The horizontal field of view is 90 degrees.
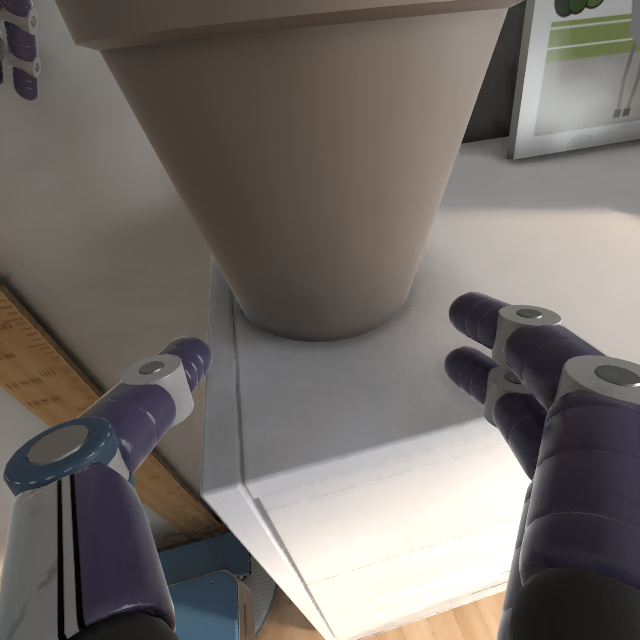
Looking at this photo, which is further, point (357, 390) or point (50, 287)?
point (50, 287)

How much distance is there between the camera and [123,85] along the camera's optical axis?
10.5 centimetres

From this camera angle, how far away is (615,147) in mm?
367

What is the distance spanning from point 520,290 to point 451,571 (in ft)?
1.322

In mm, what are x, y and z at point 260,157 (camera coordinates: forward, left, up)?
(98, 18, 50)

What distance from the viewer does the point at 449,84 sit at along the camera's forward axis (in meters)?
0.096

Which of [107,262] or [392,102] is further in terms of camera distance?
[107,262]

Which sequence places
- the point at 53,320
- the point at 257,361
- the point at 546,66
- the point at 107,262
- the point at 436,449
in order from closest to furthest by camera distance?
the point at 436,449, the point at 257,361, the point at 546,66, the point at 107,262, the point at 53,320

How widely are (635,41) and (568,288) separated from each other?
13.56 inches

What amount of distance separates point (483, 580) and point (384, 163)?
2.452 ft

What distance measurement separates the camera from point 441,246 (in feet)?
0.774

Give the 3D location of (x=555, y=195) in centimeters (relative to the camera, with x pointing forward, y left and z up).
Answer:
(28.5, -21.0, 11.1)

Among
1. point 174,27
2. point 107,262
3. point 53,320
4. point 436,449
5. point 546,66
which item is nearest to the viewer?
point 174,27

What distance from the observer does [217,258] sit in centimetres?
15.5

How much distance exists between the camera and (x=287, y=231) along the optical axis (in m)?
0.118

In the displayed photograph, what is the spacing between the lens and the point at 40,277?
0.432m

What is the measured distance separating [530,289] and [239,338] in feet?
0.571

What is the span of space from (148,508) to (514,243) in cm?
110.2

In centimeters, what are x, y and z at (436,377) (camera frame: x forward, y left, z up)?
(15.0, -5.4, -2.7)

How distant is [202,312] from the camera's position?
0.528 m

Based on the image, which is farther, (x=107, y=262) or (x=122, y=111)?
(x=107, y=262)

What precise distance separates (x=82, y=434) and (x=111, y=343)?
535 millimetres

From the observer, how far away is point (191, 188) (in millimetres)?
121
